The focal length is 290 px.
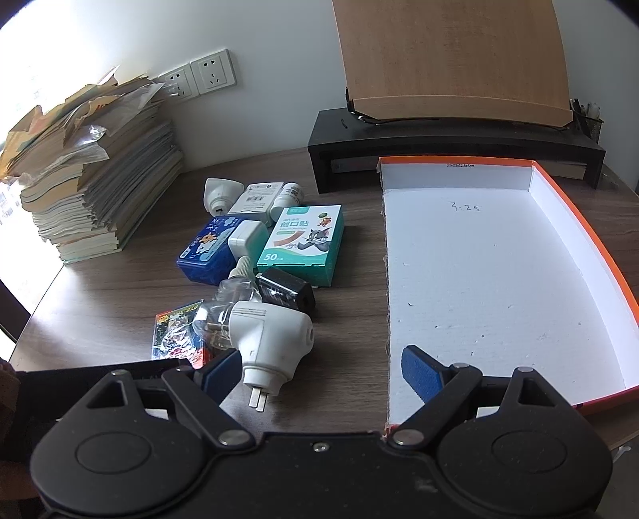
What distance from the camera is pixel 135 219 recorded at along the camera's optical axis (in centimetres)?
46.4

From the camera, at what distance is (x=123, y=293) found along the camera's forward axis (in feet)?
1.119

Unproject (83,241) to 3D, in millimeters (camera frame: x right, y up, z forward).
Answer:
(-430, 67, 410)

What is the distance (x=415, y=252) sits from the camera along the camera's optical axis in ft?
0.962

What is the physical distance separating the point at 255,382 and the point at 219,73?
1.861 feet

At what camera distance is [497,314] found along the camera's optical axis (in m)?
0.221

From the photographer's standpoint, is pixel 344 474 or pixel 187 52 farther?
pixel 187 52

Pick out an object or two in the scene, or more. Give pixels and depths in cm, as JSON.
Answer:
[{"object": "white-lined orange tray", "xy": [491, 279], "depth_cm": 24.9}]

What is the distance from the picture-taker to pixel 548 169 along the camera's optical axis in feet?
1.139

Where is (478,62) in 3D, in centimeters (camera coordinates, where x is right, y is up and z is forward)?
(23.5, 32.3, 30.7)

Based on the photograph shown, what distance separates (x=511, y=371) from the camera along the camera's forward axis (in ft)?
0.601

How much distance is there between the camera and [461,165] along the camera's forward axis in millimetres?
340

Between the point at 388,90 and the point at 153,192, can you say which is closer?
the point at 388,90

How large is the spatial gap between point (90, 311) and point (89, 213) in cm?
15.3

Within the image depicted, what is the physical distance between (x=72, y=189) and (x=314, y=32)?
490mm

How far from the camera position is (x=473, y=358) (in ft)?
0.657

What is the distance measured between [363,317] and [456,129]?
0.296 metres
